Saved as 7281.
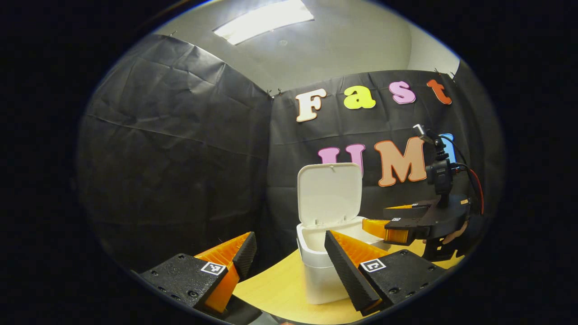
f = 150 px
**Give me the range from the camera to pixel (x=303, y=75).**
216.7cm

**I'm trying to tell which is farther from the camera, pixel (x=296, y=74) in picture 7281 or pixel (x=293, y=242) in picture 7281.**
Pixel (x=296, y=74) in picture 7281

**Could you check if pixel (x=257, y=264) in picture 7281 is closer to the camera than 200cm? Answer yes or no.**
Yes

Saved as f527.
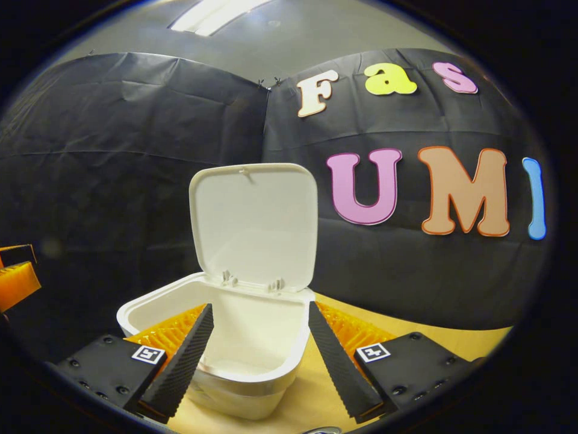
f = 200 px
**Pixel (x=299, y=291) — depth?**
28.5cm

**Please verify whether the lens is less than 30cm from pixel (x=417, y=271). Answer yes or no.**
No

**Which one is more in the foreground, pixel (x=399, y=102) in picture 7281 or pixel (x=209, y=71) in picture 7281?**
Pixel (x=209, y=71) in picture 7281

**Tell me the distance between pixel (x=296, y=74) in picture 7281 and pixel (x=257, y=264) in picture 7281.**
320.4cm

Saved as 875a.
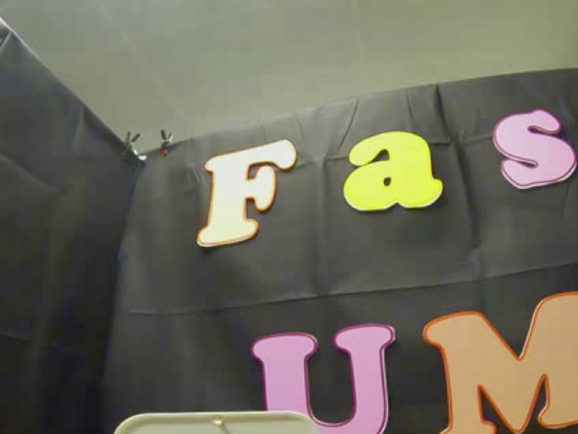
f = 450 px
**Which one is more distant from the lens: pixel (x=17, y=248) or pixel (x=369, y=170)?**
Pixel (x=369, y=170)

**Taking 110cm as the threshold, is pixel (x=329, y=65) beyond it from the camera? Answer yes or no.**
Yes

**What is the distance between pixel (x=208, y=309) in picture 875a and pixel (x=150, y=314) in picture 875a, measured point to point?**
18.0cm

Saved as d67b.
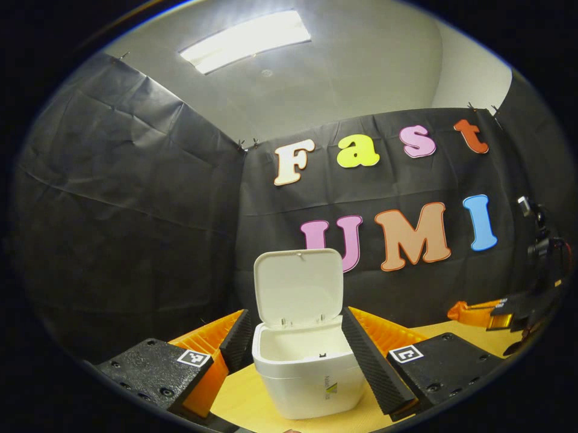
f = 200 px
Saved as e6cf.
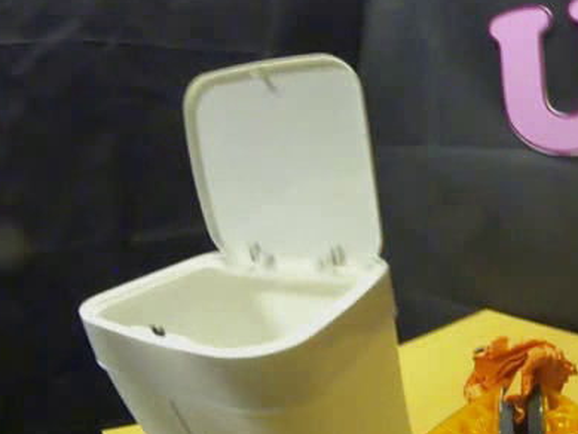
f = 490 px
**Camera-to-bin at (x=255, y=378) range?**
24.0cm

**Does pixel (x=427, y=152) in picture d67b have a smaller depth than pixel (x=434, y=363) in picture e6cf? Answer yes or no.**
No

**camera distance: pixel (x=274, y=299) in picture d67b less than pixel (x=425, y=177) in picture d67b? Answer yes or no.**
Yes

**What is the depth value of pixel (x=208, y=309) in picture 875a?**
106.6cm

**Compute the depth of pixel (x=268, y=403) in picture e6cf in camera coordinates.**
24.6cm

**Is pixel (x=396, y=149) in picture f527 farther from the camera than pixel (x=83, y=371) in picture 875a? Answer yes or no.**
No

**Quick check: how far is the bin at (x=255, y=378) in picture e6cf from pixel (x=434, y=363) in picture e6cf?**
50.8cm

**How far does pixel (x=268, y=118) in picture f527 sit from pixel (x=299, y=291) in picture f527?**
119.3cm

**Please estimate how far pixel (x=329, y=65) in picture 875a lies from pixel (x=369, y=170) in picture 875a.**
161.8cm

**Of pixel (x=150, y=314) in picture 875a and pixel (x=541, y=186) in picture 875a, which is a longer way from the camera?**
Pixel (x=150, y=314) in picture 875a

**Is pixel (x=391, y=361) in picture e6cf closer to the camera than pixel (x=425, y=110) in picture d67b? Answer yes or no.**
Yes

